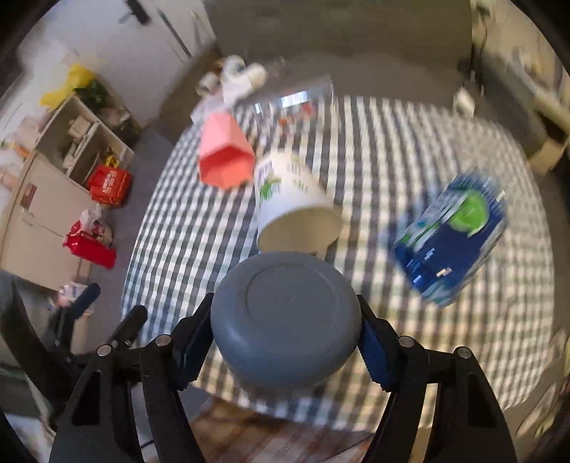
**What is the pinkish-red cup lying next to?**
It is lying next to the white cup.

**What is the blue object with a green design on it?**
It is a printed drink can.

**Measured from the camera, is point column 155, row 288 farther than the matte grey plastic cup @ column 285, row 321?**
yes

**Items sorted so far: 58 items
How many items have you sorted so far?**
I have sorted 58 items so far.

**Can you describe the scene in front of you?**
I'm looking down at a table covered with a checkered cloth, with a can and some cups lying on it. A rounded grey object is between my gripper's black fingers. Around the table there is clutter, including some red items off to the left.

**Depth comparison between point column 461, row 307 and the blue printed can @ column 452, row 242: which is farther?**
point column 461, row 307

